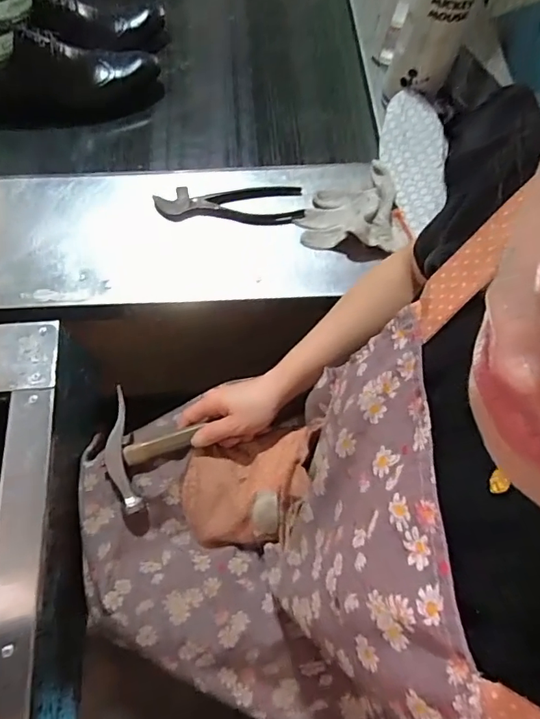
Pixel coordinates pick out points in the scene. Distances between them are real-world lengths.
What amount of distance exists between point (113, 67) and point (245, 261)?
392 mm

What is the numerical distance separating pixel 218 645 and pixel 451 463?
0.373 metres

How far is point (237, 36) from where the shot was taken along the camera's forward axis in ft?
2.679

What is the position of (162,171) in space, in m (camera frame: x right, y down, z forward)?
(-0.153, -0.267, 0.664)

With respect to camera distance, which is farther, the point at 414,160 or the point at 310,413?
the point at 414,160

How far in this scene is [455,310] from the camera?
0.968ft

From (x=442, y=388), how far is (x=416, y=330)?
4.5cm

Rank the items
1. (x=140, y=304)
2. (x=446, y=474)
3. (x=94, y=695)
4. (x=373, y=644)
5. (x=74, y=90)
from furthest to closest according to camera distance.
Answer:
1. (x=94, y=695)
2. (x=74, y=90)
3. (x=140, y=304)
4. (x=373, y=644)
5. (x=446, y=474)

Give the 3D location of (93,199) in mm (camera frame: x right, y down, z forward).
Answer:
(-245, -222, 644)

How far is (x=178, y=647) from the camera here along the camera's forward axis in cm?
51.7

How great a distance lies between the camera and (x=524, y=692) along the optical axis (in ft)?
0.714

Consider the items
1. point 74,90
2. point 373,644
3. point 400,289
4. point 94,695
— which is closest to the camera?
point 373,644

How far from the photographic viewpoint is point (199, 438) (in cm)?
55.1

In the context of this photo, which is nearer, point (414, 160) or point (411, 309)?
point (411, 309)

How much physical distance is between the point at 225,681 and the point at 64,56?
2.742 ft

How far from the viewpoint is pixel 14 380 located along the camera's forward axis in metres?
0.518

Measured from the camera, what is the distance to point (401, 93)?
2.159 ft

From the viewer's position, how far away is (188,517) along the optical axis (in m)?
0.563

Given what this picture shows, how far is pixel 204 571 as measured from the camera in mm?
538

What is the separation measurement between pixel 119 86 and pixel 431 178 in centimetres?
50.3

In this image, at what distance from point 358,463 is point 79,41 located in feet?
2.581

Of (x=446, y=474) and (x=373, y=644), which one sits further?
(x=373, y=644)

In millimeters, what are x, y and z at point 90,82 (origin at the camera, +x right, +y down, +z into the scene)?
(-283, -435, 721)
